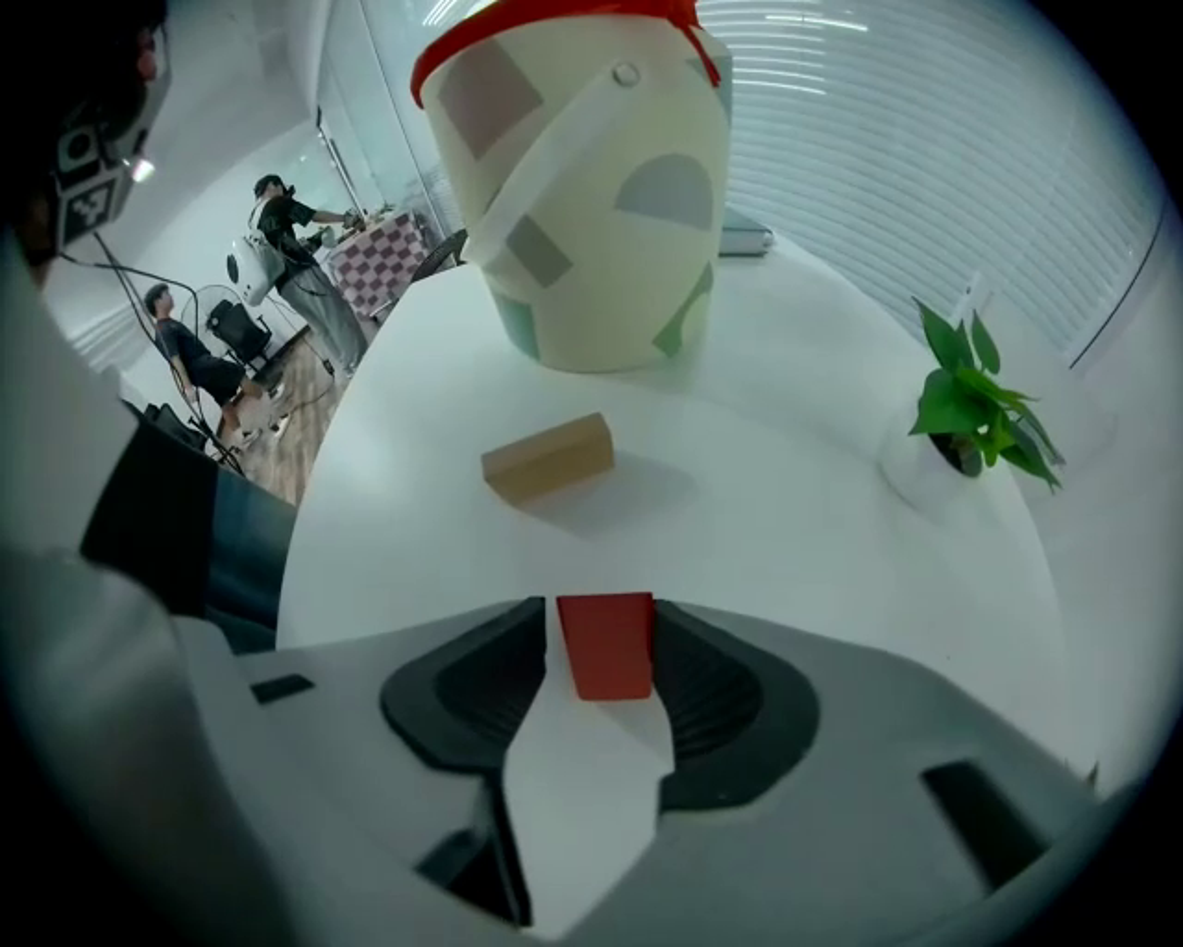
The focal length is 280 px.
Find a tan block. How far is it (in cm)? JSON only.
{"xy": [549, 455], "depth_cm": 12.1}
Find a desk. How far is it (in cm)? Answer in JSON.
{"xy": [797, 539], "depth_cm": 11.6}
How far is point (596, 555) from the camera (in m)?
0.125
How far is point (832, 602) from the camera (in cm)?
9.9
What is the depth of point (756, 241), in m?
0.250
